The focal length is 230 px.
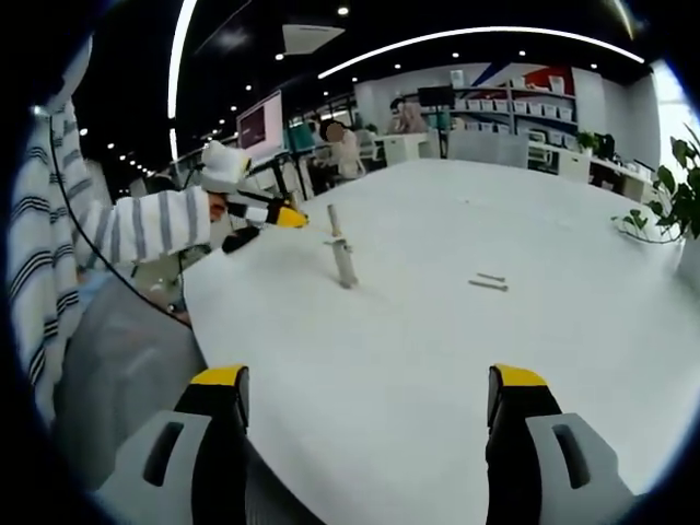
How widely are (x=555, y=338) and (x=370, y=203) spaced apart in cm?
51.6

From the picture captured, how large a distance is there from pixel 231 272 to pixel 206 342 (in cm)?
18.6

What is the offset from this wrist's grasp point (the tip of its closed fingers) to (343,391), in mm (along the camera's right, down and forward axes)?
(-20, 50, 61)

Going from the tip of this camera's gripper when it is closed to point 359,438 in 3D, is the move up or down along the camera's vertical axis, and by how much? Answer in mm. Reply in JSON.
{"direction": "down", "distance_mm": 73}

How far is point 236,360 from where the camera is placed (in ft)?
0.750

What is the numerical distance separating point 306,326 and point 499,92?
5.530 m

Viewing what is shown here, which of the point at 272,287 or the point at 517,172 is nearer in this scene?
the point at 272,287

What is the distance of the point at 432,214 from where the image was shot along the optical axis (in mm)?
469

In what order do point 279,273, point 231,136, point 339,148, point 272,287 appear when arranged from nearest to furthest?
point 272,287 → point 279,273 → point 339,148 → point 231,136

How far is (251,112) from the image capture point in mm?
729

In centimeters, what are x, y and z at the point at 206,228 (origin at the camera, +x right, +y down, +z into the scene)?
(-23.9, -5.9, 29.4)

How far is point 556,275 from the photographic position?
0.801 feet

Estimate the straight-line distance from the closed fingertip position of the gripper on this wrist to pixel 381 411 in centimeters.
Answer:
7.0

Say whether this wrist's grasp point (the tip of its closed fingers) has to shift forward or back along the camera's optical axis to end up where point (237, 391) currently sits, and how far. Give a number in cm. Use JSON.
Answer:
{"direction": "back", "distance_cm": 4.9}

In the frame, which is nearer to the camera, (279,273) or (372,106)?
(279,273)

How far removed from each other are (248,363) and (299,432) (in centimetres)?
10.7

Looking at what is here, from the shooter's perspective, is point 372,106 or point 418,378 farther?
point 372,106

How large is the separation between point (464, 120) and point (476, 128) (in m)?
0.334

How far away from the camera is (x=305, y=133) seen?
5.583 feet

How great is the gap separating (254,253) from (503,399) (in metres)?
0.498

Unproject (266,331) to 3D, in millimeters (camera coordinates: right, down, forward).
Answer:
(-119, 81, 264)

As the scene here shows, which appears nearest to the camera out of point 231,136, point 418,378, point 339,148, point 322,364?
point 418,378

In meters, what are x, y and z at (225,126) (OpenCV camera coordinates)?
(-3.032, -3.136, 3.804)

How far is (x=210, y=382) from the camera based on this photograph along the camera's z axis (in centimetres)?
7.6

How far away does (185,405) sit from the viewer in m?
0.058

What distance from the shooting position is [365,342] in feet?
0.752

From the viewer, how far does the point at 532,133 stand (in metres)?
3.104
